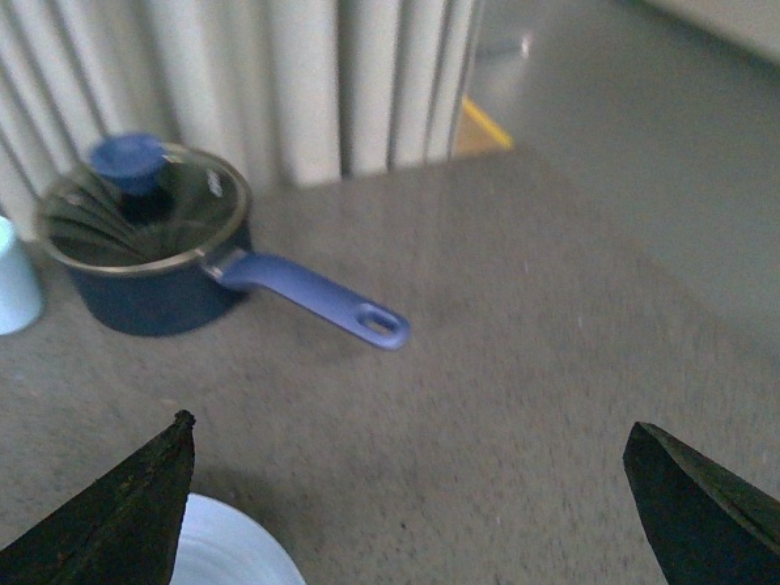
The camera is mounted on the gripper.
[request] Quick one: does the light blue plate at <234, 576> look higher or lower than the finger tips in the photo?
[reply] lower
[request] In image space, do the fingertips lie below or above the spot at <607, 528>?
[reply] above
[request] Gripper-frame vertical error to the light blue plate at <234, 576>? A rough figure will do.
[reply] down 221 millimeters
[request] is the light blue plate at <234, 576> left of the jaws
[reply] yes
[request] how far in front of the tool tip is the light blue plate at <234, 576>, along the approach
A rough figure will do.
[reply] about 117 millimeters
